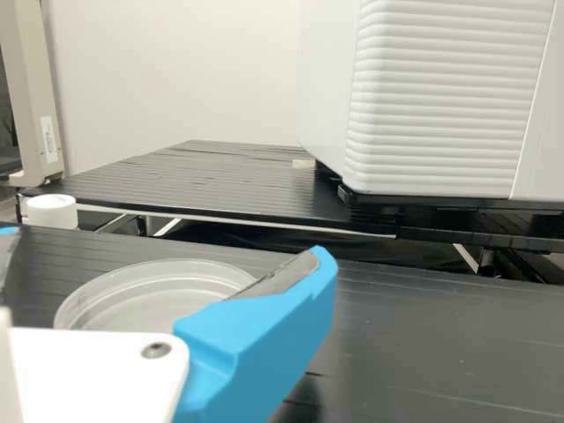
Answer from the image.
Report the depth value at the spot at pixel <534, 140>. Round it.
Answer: Approximately 12 inches.
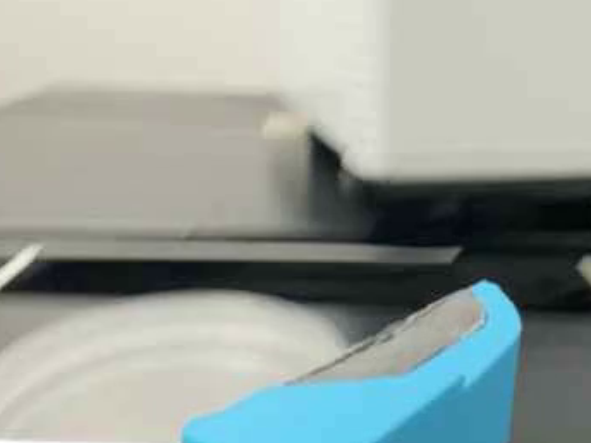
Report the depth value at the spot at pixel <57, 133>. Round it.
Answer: Approximately 27 inches.
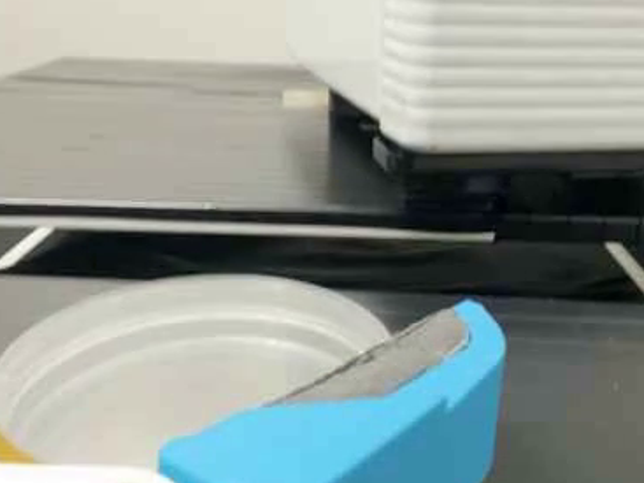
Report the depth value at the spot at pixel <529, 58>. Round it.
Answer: Approximately 12 inches.
